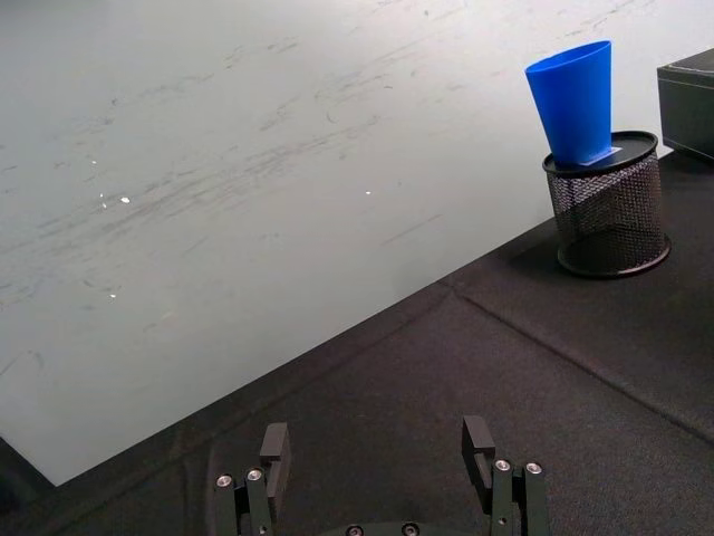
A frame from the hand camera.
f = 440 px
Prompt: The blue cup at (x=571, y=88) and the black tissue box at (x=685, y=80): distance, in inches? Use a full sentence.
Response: The distance separating the blue cup at (x=571, y=88) and the black tissue box at (x=685, y=80) is roughly 9.1 in.

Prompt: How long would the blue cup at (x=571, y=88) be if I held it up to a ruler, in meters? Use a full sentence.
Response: End to end, the blue cup at (x=571, y=88) spans about 0.093 m.

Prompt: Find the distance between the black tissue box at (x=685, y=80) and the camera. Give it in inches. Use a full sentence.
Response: The black tissue box at (x=685, y=80) is at a depth of 18.1 in.

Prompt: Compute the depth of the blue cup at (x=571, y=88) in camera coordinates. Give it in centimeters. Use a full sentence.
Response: The estimated depth of the blue cup at (x=571, y=88) from the camera is 33.3 cm.

